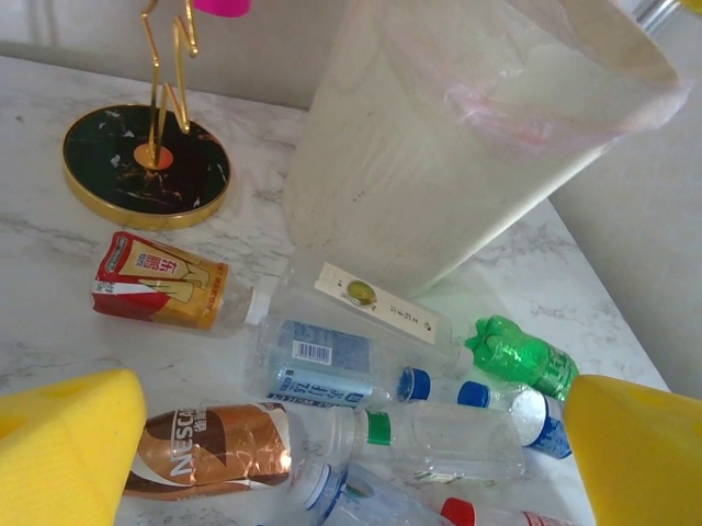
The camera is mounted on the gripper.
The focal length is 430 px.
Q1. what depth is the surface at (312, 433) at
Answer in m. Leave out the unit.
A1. 0.359

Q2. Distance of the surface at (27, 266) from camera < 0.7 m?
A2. Yep.

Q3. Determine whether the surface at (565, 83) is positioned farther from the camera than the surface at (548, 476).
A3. Nope.

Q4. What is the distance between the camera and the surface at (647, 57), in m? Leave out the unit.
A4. 0.361

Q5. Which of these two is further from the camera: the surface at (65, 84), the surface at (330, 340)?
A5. surface at (65, 84)

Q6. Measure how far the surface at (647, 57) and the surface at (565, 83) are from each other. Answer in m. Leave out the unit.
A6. 0.186

